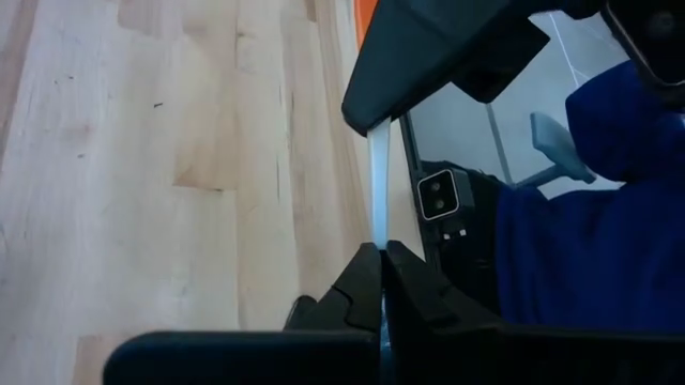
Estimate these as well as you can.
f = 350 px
I need to know which of pixel <49, 24> and the thin pale sheet at pixel <379, 183> is farther from the camera. Answer in JSON.
Answer:
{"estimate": "pixel <49, 24>"}
Depth-wise, pixel <539, 43> or pixel <51, 220>: which comes first? Answer in JSON.
Answer:
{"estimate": "pixel <539, 43>"}
Identify the one closer to the camera: pixel <140, 218> or pixel <595, 200>. Answer in JSON.
Answer:
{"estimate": "pixel <140, 218>"}
Distance of pixel <66, 205> from the lens? Measure in centimeters. A rough figure will do. Answer in JSON.
Answer:
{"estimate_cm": 20}
Distance from pixel <595, 200> to the thin pale sheet at pixel <379, 183>? Measure in centimeters. A rough figure will do. Answer in JSON.
Answer:
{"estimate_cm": 68}
Give me the depth of pixel <26, 211>. Measure in centimeters. A rough figure will do. Answer in JSON.
Answer:
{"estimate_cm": 19}
I want to know how far pixel <140, 218> is from pixel <49, 24>. Measure in centimeters. A rough figure will do. Answer in JSON.
Answer:
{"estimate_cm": 15}
Measure pixel <66, 205> to pixel <539, 43>, straight line. Measure in centimeters. A rough figure will do. Answer in JSON.
Answer:
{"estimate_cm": 25}
